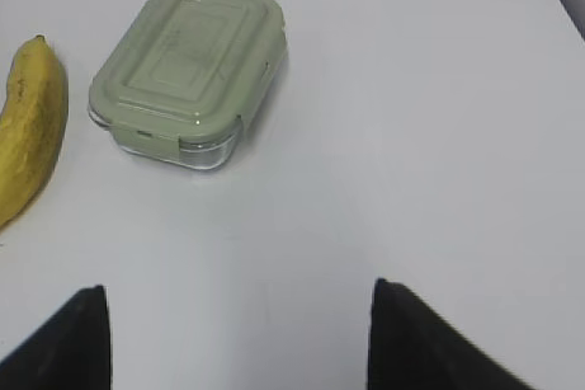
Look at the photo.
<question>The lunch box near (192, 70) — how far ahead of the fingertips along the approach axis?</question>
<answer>29.7 centimetres.</answer>
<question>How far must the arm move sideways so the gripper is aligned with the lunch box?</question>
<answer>2.4 centimetres to the left.</answer>
